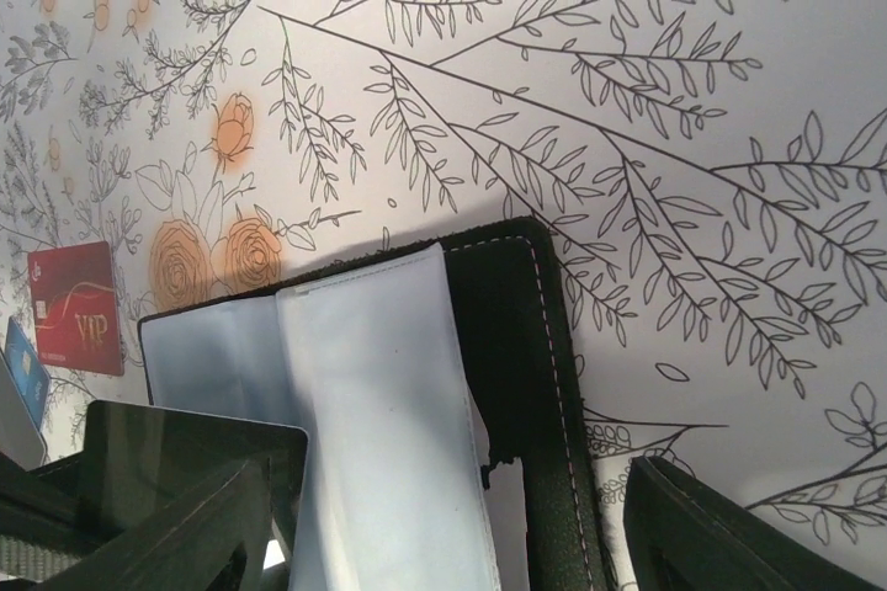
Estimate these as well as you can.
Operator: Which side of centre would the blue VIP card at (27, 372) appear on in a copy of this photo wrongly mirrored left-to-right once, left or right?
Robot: right
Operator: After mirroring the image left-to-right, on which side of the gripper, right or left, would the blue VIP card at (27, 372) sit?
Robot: right
